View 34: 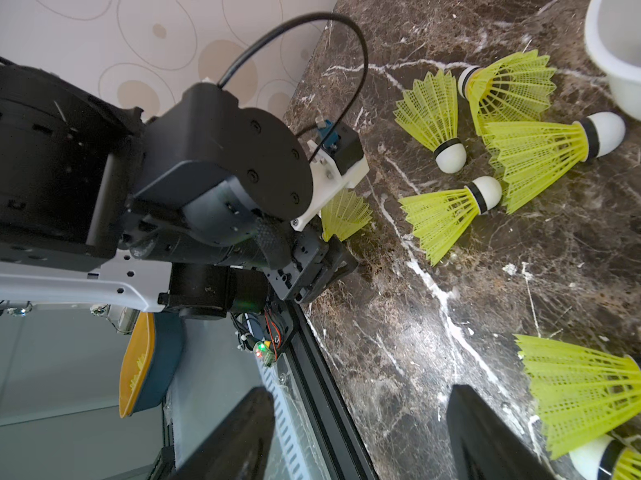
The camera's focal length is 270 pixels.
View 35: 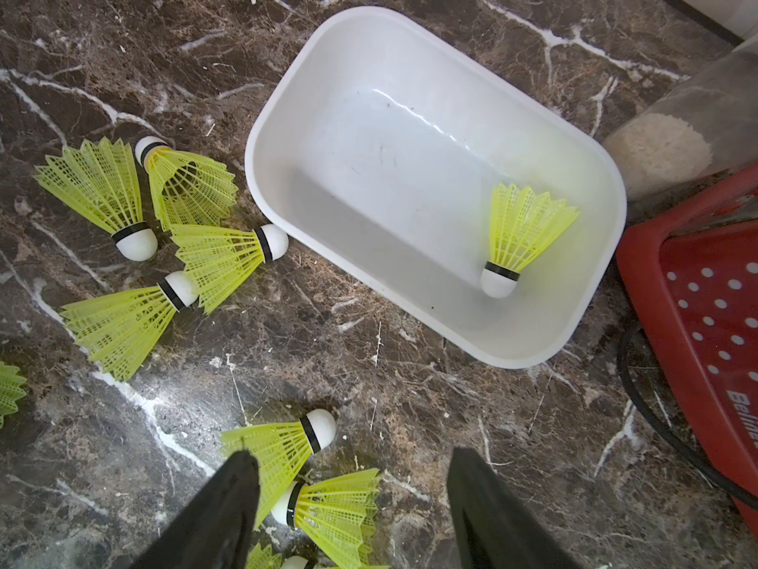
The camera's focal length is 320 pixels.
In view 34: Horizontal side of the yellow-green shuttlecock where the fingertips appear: left
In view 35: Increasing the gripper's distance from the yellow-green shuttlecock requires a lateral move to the right.
